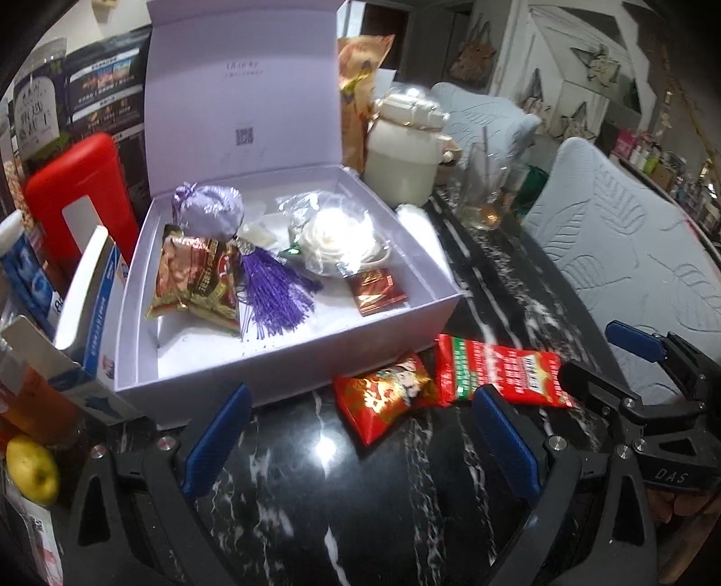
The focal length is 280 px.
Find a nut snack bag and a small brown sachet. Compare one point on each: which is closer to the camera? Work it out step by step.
Nut snack bag: pixel (196, 280), depth ≈ 17.8 cm
Small brown sachet: pixel (376, 291), depth ≈ 23.3 cm
Comparison: 17.8 < 23.3
Answer: nut snack bag
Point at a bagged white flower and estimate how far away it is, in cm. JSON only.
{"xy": [340, 241], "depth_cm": 21.7}
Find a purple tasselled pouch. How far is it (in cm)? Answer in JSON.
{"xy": [210, 210], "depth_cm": 19.3}
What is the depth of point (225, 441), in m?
0.08
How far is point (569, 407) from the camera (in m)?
0.19
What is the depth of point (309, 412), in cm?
17.0
